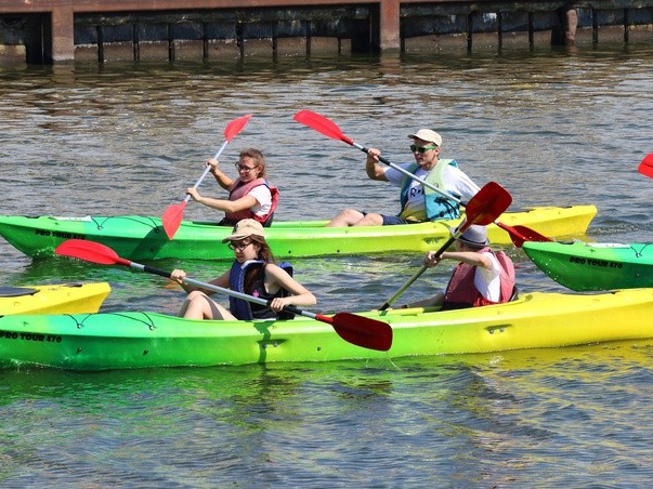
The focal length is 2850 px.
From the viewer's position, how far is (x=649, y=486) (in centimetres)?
1376

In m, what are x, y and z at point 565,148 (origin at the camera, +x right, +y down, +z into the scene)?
(2.83, -1.13, 33.72)

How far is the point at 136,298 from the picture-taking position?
21204 mm

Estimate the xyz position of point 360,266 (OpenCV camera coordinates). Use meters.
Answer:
(0.27, 0.18, 22.96)

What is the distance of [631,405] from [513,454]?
5.46ft

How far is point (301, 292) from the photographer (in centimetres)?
1698

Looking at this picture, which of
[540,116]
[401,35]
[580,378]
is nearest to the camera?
[580,378]

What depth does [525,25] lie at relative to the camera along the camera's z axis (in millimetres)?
51262

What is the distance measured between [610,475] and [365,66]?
33112 millimetres

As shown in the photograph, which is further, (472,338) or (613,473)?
(472,338)

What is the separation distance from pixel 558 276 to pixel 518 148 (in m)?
12.5

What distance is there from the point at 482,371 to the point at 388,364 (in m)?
0.60

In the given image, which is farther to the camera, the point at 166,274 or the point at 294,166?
the point at 294,166

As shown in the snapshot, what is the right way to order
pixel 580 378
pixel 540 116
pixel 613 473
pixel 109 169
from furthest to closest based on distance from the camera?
pixel 540 116 > pixel 109 169 > pixel 580 378 > pixel 613 473

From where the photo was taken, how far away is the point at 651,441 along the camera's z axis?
48.9ft

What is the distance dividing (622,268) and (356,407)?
5.65 metres

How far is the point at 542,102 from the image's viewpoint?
40193mm

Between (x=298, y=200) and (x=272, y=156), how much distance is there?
4873 mm

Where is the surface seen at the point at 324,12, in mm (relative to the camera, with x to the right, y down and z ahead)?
(-37, -3927, 48190)

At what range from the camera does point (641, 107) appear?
38800 mm

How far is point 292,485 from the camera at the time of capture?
13.8 metres

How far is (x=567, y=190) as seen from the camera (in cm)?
2911

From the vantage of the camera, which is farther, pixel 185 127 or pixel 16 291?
pixel 185 127
